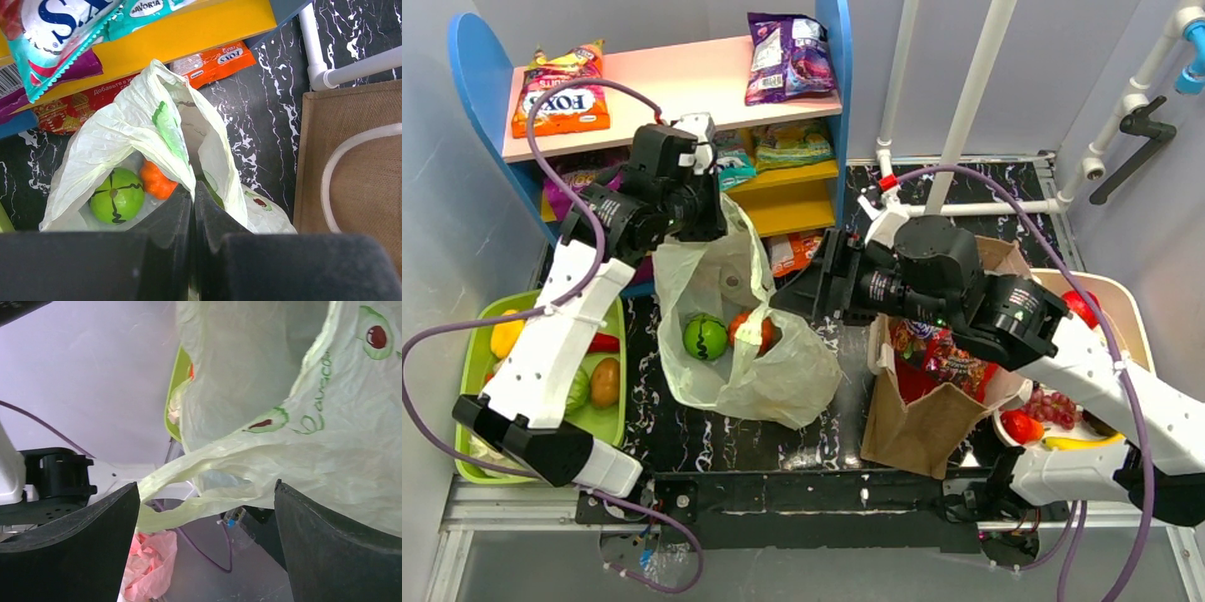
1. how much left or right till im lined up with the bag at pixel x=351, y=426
126 millimeters to the right
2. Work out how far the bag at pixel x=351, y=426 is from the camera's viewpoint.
235 millimeters
